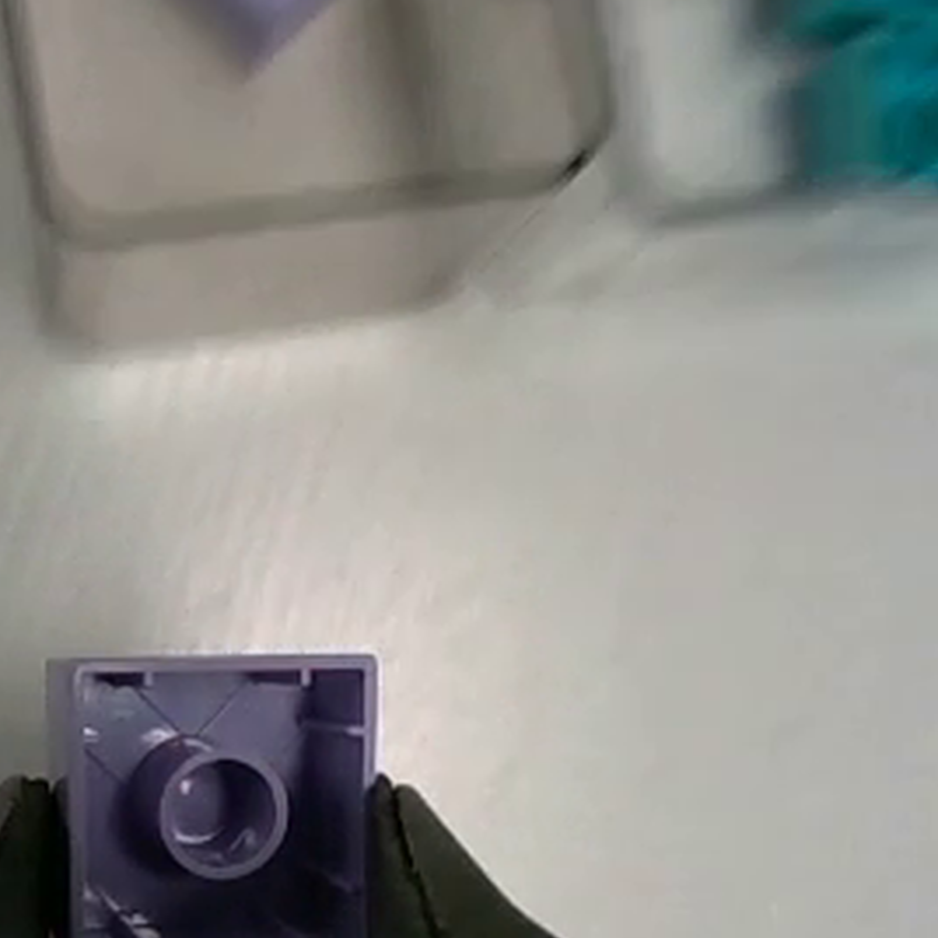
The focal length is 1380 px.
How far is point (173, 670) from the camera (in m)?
0.138
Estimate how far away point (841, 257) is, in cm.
26.1
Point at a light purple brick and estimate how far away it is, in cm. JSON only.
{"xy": [215, 775], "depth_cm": 13.8}
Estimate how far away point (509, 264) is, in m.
0.249
